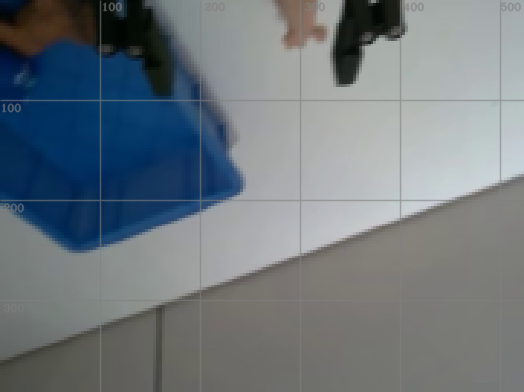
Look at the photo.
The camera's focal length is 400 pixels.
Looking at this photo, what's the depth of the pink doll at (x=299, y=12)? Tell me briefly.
247 millimetres, roughly.

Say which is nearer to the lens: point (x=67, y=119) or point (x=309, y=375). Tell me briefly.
Point (x=67, y=119), it seems.

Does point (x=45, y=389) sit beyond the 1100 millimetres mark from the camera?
no

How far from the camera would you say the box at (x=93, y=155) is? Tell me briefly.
That's 371 millimetres.

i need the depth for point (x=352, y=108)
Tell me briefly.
Roughly 369 millimetres.

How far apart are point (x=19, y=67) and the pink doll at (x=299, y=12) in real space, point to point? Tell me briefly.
Roughly 187 millimetres in a straight line.

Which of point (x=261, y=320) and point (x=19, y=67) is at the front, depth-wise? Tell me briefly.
Point (x=19, y=67) is in front.

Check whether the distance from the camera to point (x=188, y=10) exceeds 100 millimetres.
yes

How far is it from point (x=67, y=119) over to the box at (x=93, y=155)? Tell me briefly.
About 43 millimetres apart.

